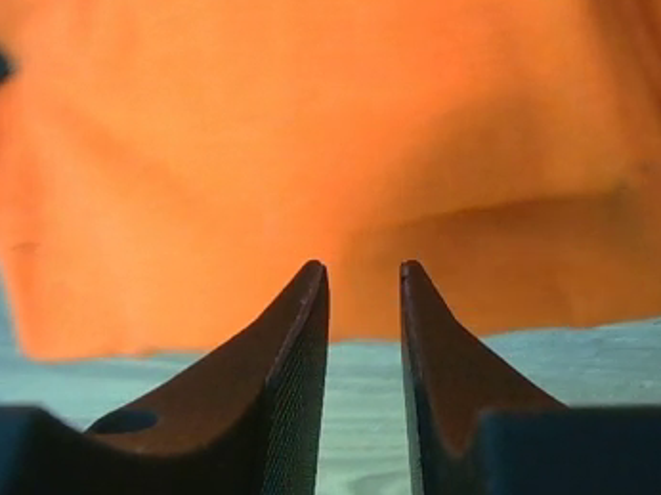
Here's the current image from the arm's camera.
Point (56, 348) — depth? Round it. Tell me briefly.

It's about 29cm away.

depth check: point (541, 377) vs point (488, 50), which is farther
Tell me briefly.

I think point (541, 377).

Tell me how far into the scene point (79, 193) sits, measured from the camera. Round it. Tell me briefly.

About 24cm.

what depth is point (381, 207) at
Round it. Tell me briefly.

I'd say 19cm.

